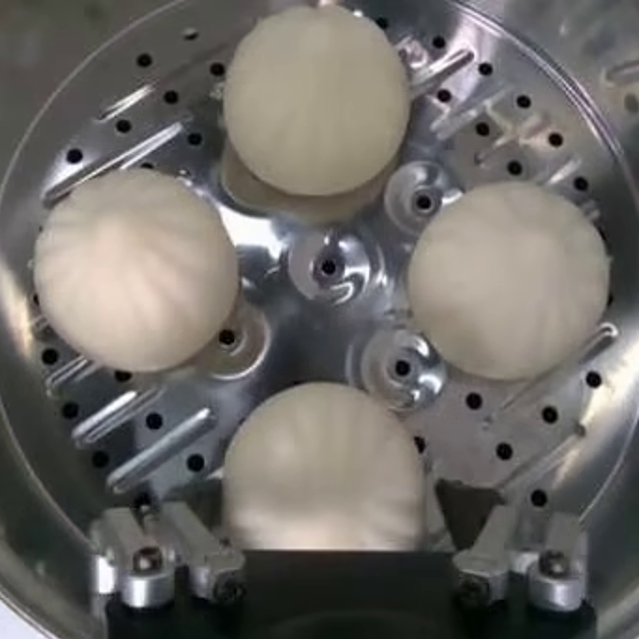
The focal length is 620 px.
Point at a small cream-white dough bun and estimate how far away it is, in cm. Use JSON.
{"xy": [133, 267], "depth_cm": 20.2}
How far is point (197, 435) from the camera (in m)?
0.243
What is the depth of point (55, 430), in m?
0.240
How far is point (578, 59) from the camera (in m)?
0.258
